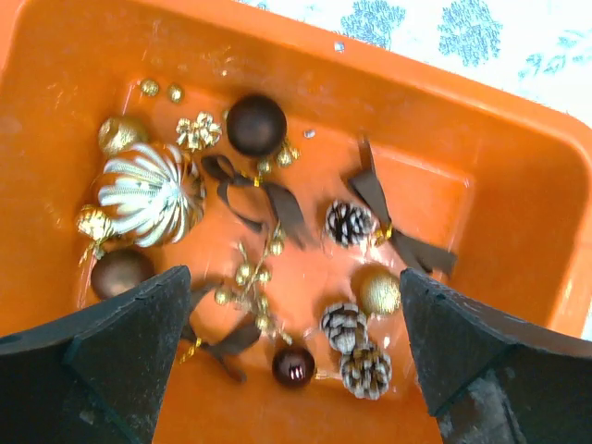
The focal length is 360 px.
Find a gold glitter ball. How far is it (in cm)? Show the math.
Position in the image: (379, 291)
Opposite edges: (380, 270), (380, 314)
Apparent size = 314 − 270 = 44 px
Actual size ≈ 3.6 cm
Depth = focal length × actual size ÷ apparent size = 360 × 3.6 ÷ 44 = 29.5 cm
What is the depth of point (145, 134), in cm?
28.3
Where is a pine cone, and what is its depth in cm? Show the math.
Position in the image: (342, 321)
Opposite edges: (343, 303), (343, 352)
Apparent size = 352 − 303 = 49 px
Actual size ≈ 3.9 cm
Depth = focal length × actual size ÷ apparent size = 360 × 3.9 ÷ 49 = 28.7 cm
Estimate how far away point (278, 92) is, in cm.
26.3
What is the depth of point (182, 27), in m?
0.209
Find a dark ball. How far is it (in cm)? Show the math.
Position in the image: (255, 120)
Opposite edges: (256, 94), (256, 156)
Apparent size = 156 − 94 = 62 px
Actual size ≈ 4.5 cm
Depth = focal length × actual size ÷ apparent size = 360 × 4.5 ÷ 62 = 26.1 cm
